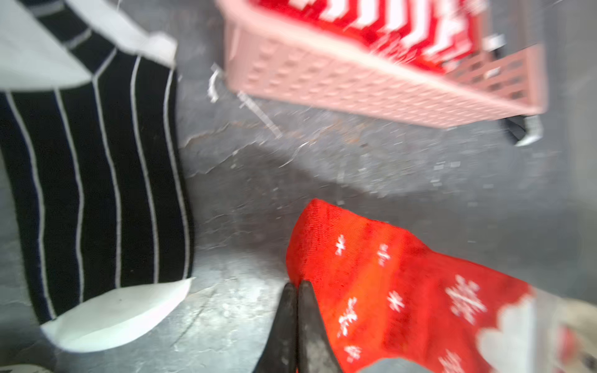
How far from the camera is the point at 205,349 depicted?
14.4 cm

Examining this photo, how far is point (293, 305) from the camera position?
3.07 inches

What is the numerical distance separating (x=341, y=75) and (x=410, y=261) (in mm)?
136

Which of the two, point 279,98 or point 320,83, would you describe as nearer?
point 320,83

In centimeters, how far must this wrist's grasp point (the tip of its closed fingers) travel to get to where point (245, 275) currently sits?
7.6

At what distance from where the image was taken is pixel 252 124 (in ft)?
0.55

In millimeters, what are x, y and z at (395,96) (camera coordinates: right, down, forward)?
(75, -59, 161)

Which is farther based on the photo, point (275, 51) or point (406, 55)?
point (406, 55)

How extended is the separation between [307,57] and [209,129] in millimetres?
86

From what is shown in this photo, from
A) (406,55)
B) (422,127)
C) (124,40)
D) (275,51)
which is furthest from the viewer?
(422,127)

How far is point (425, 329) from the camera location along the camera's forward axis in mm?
149

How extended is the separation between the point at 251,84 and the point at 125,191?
100 mm

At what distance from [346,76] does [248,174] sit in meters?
0.10

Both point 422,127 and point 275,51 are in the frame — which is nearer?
point 275,51

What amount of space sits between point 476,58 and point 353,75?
0.713ft

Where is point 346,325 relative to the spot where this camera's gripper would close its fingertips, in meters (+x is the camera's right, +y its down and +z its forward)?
(0.029, 0.032, 0.029)

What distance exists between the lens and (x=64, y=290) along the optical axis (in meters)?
0.11

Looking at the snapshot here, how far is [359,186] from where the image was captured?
0.21 meters

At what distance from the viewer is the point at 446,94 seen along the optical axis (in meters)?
0.15

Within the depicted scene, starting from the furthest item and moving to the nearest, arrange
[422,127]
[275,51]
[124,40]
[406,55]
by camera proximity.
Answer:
1. [422,127]
2. [406,55]
3. [124,40]
4. [275,51]

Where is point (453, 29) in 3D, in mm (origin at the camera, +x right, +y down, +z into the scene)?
(162, -144, 217)

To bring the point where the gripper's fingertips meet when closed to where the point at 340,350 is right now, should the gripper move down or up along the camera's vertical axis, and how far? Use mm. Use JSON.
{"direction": "down", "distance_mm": 52}

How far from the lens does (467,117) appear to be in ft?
0.71

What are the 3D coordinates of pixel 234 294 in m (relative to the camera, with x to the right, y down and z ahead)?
(-0.047, 0.080, 0.153)

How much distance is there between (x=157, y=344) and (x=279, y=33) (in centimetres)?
18.2

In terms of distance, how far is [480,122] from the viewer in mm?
311

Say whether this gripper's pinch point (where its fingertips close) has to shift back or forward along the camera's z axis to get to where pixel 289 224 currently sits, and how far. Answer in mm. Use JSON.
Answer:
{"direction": "forward", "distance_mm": 79}
